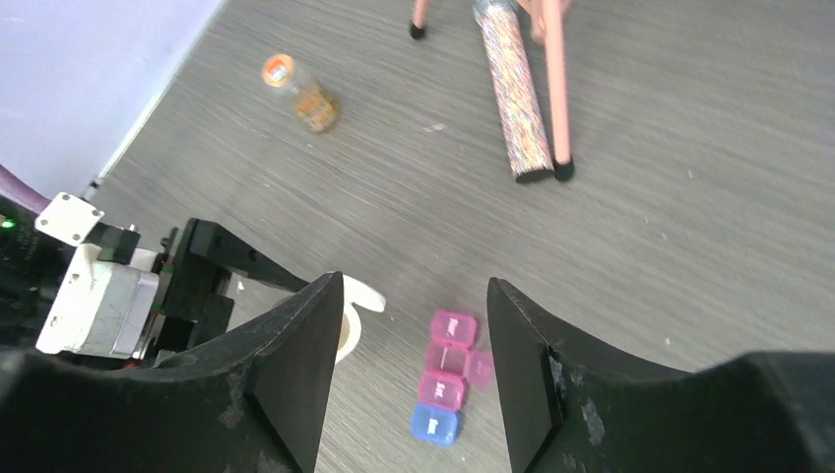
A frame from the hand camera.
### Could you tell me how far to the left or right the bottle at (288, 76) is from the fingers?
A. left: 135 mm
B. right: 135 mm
A

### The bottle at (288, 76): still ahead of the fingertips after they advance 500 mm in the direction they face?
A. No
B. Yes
A

